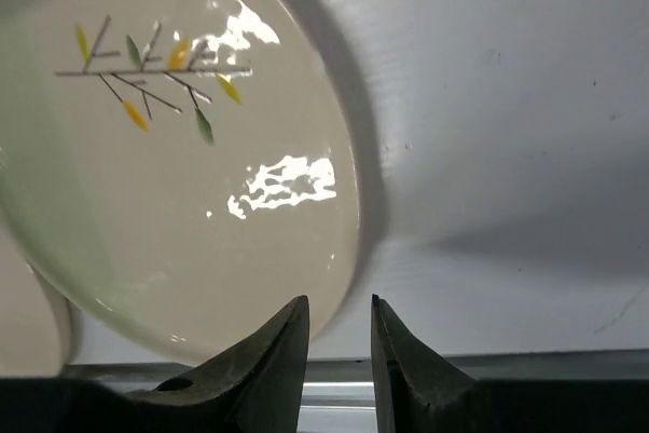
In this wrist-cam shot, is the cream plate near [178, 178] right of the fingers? nope
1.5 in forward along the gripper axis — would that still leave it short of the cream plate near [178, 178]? yep
